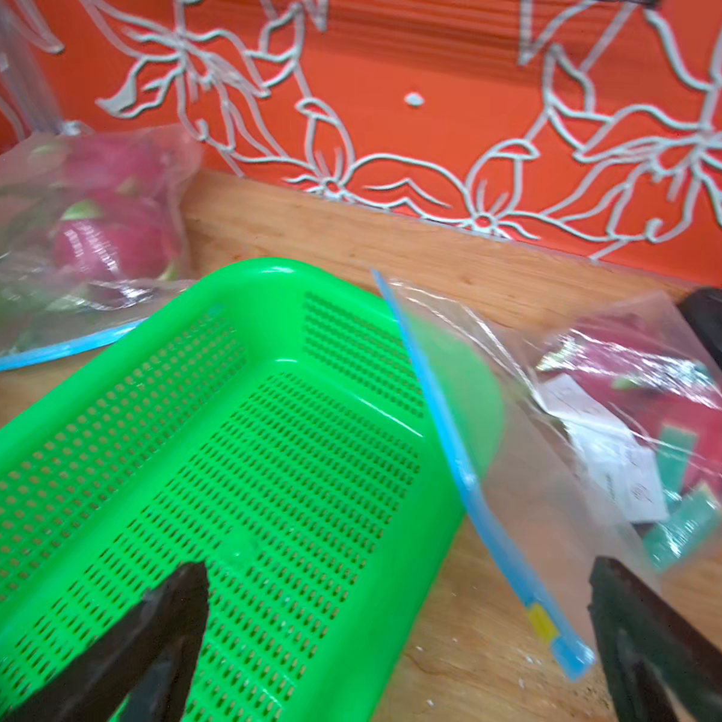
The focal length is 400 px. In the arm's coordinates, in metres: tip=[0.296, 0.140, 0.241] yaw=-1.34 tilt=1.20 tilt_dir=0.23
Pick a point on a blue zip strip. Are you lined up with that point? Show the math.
Blue zip strip: pixel (574, 655)
Where the gripper would land if lowered straight down: (399, 664)
Offset right in the picture ≈ 0.077 m
Offset up in the picture ≈ 0.001 m
Picture right, in the arm's axes = (cos(yaw), sin(yaw)) = (cos(-1.34), sin(-1.34)) = (0.229, -0.973)
Picture up, in the arm's axes = (-sin(yaw), cos(yaw)) = (0.973, 0.229)
Move = offset right * picture right + offset up * picture up = 0.077 * (0.229, -0.973) + 0.001 * (0.973, 0.229) = (0.019, -0.075) m
Target = tip + move = (0.296, 0.140) + (0.019, -0.075) = (0.315, 0.065) m
Distance to move = sqrt(0.019^2 + (-0.075)^2) = 0.077 m
Lined up (within 0.02 m)? 0.077 >= 0.02, so no
